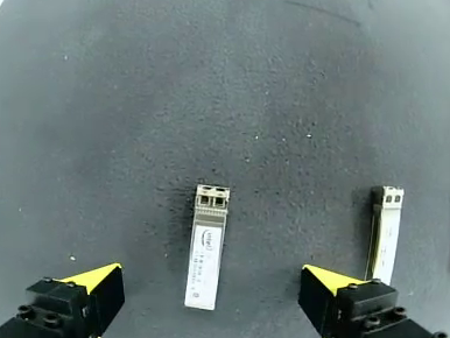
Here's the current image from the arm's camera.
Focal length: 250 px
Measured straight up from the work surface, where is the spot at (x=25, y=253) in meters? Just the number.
0.000
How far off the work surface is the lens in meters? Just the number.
0.112
